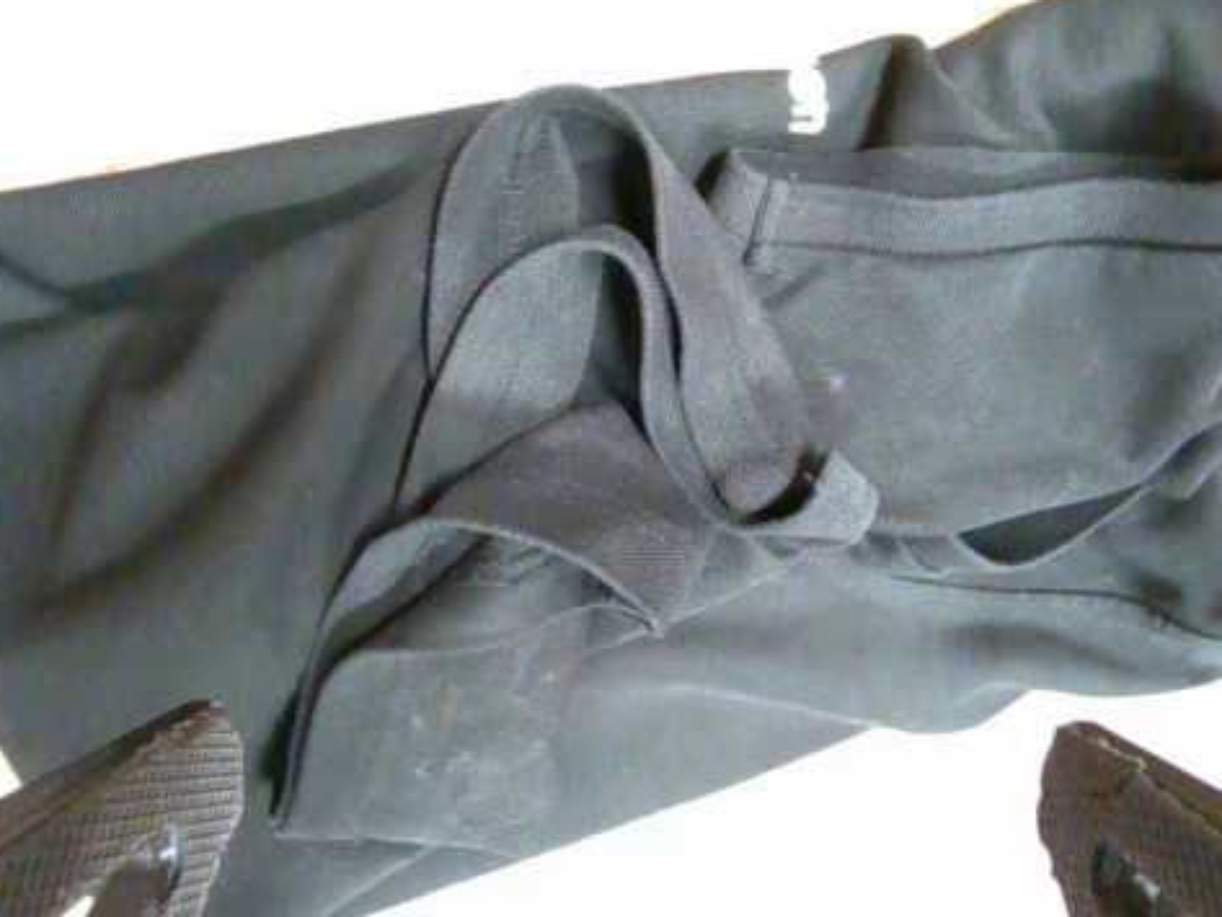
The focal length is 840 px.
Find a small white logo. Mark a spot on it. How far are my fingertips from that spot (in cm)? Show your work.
Where the fingertips would meet: pixel (636, 752), depth ≈ 9.5 cm
Small white logo: pixel (807, 81), depth ≈ 20.6 cm
Forward = object depth − fingertip depth = 20.6 − 9.5 = 11.1 cm
Right of the fingertips ≈ 4.1 cm
Down from the fingertips ≈ -12.6 cm
Distance = √(forward² + right² + down²) = √(11.1² + 4.1² + (-12.6)²) = 17.3 cm
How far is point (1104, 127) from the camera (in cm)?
20.5
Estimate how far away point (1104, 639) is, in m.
0.26
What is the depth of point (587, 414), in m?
0.18
